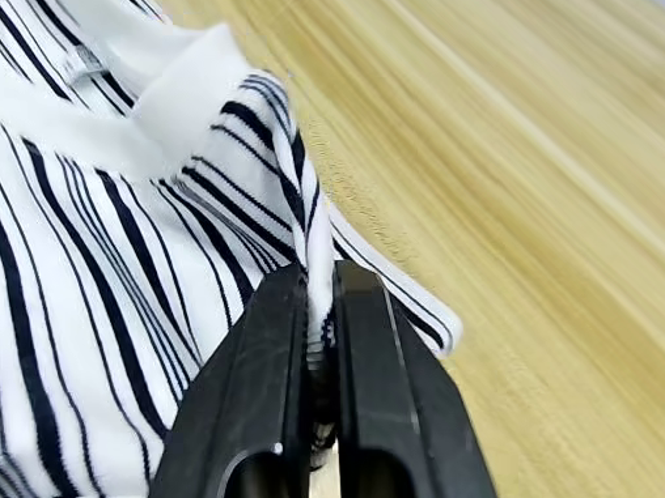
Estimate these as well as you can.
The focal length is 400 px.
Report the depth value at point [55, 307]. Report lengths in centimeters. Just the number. 11
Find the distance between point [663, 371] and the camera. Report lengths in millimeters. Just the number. 169
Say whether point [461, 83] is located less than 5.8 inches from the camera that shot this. no
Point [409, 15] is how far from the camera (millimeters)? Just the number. 311
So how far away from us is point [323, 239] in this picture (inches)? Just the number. 4
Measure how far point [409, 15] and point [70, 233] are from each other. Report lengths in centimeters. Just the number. 29
